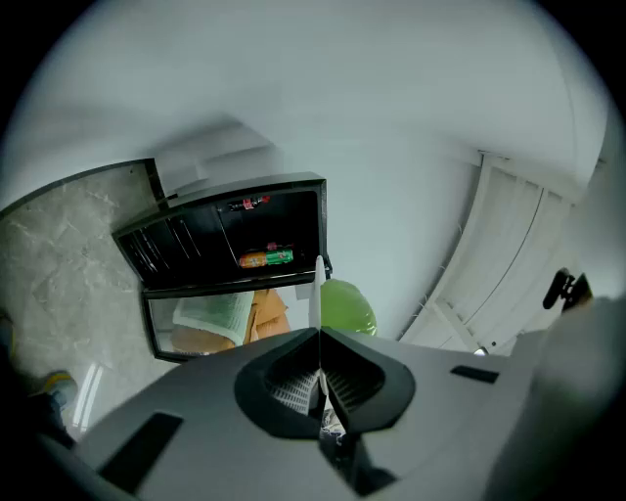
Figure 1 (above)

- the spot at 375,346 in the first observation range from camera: 6.5 cm.
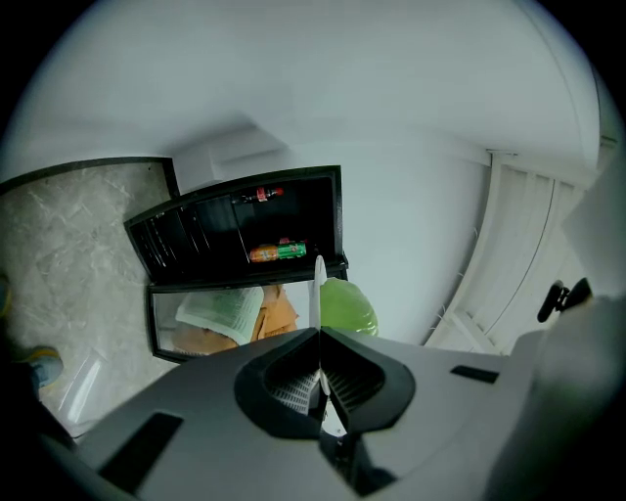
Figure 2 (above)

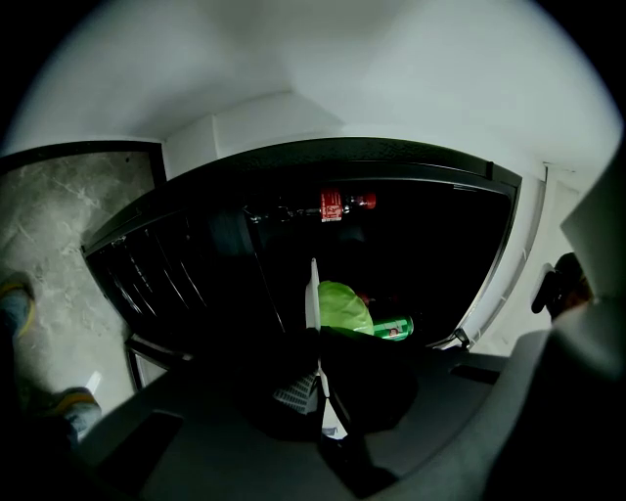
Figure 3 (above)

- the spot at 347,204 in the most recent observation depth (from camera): 15.3 cm.
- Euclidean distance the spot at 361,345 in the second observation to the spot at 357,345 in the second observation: 0.2 cm.
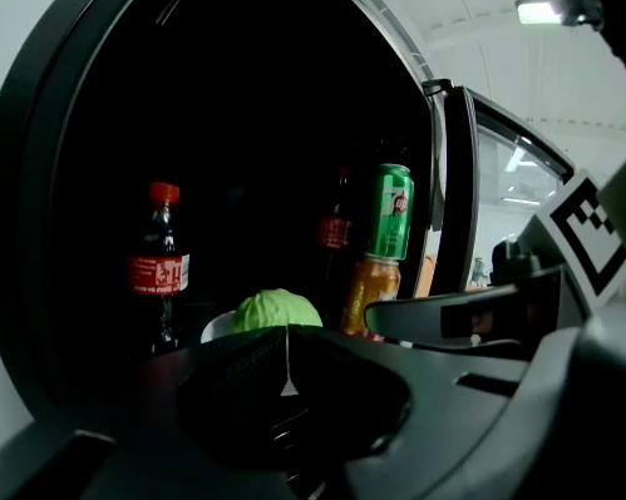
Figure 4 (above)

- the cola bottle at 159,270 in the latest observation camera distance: 12.1 cm.
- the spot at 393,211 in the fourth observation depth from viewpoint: 20.1 cm.
